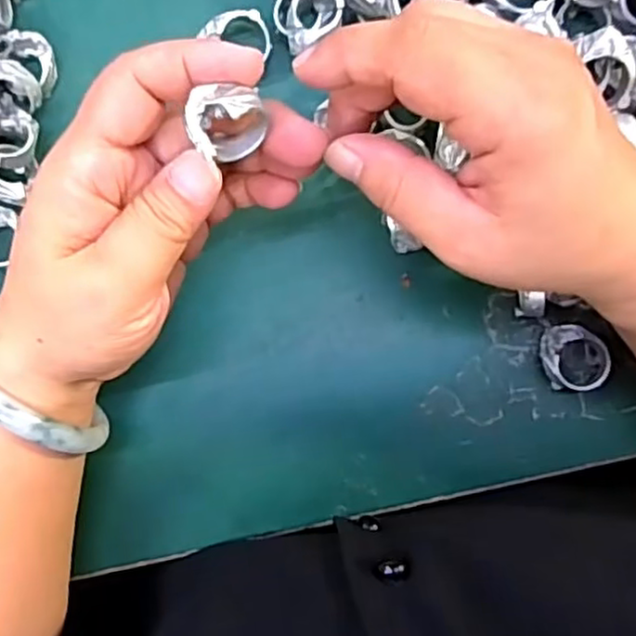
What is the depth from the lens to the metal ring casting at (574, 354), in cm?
28.9
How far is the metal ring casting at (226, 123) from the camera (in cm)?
21.4
